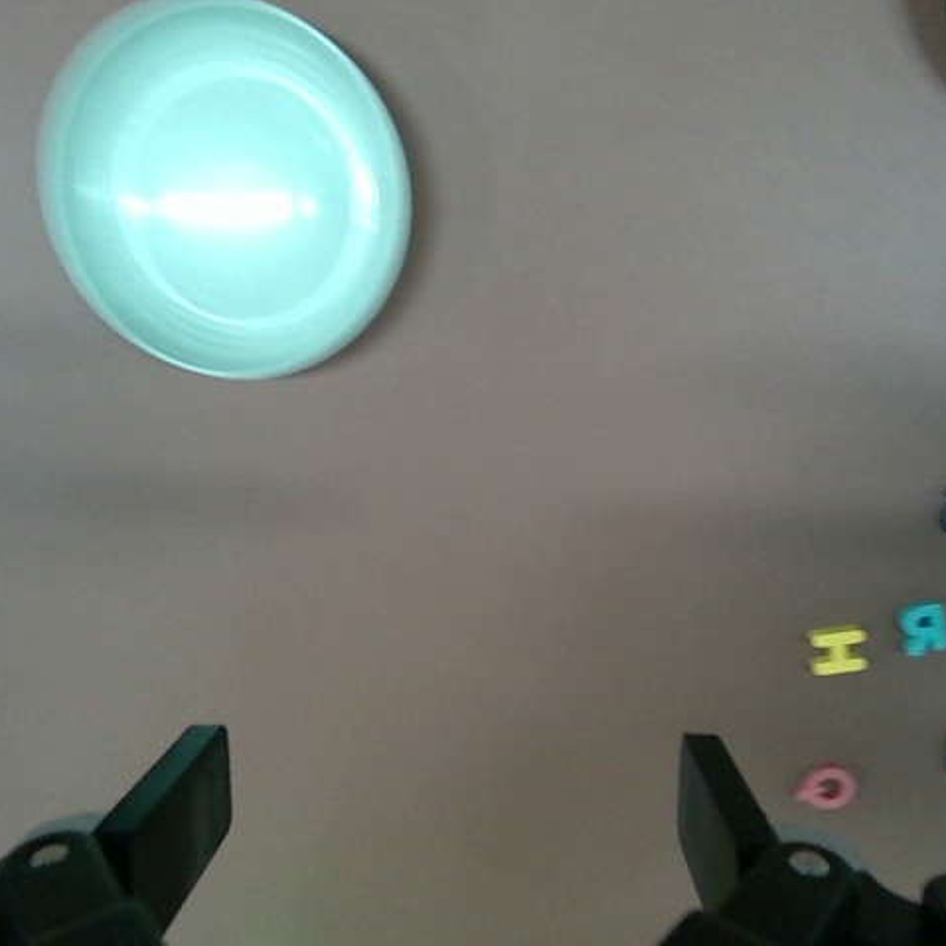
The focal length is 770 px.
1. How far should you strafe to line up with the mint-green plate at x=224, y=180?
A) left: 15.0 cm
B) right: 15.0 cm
A
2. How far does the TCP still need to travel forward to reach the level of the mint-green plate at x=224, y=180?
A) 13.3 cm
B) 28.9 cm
B
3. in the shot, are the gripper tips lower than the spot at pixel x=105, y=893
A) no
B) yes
A
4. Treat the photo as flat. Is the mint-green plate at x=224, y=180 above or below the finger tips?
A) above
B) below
A
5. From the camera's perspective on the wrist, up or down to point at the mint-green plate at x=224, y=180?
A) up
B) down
A
